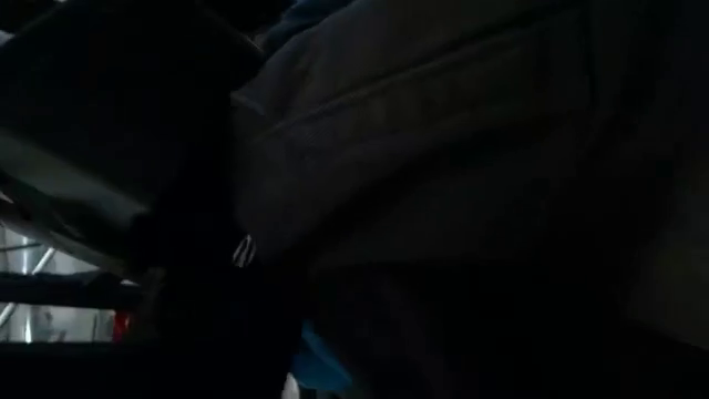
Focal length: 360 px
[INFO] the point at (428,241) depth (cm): 7.9
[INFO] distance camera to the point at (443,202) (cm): 7.7
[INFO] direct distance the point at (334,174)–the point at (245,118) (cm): 3.4
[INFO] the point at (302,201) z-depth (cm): 9.3
